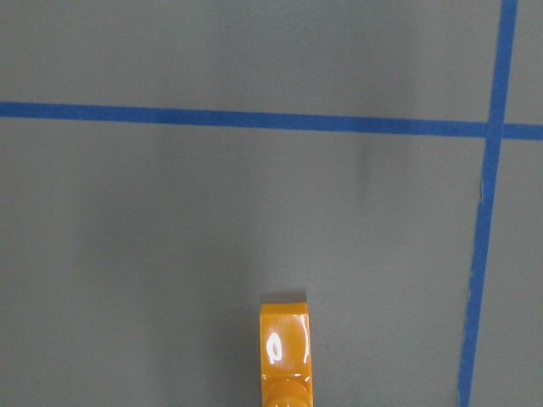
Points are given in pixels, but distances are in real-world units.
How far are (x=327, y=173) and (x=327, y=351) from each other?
0.407ft

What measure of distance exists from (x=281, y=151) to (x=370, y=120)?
0.060 m

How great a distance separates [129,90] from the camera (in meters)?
0.252

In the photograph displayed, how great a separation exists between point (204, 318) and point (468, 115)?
0.724 ft

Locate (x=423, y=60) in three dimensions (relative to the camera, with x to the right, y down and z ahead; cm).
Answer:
(9.5, -8.9, 24.7)

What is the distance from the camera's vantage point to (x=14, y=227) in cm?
26.5

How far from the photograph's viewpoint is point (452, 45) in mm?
245

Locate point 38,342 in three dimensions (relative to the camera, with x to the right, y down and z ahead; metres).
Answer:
(-0.165, 0.099, 0.275)

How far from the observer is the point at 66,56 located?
25.0 cm

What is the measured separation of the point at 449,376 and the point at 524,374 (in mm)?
53

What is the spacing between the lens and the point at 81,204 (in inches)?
10.33

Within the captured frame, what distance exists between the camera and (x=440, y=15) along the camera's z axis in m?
0.243

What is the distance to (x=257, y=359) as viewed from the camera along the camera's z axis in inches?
10.82

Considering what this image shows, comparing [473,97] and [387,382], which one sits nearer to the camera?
[473,97]

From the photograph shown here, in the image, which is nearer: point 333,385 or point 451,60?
point 451,60

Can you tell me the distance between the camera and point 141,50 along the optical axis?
0.816 ft

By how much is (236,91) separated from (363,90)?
81 millimetres

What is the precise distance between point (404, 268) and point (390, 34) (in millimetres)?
152

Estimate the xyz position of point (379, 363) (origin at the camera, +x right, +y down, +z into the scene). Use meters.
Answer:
(0.075, 0.113, 0.274)

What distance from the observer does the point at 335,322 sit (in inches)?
10.65
